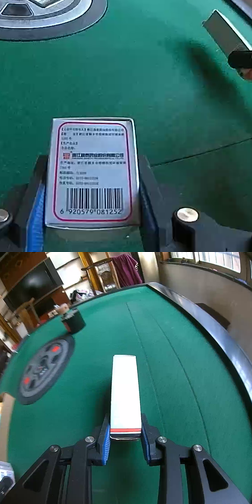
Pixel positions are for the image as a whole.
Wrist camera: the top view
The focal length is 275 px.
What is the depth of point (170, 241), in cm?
6.9
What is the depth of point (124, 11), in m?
0.341
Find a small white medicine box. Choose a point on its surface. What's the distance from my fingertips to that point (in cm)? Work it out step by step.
Where the fingertips would meet: pixel (92, 162), depth: about 13.1 cm
Small white medicine box: pixel (93, 173), depth: about 9.4 cm
Ahead = object depth - fingertip depth = 9.4 - 13.1 = -3.7 cm
Right of the fingertips: about 0.1 cm
Down from the fingertips: about -0.6 cm
Distance = sqrt(ahead^2 + right^2 + down^2) = sqrt((-3.7)^2 + 0.1^2 + (-0.6)^2) = 3.7 cm
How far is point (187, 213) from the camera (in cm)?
7.4
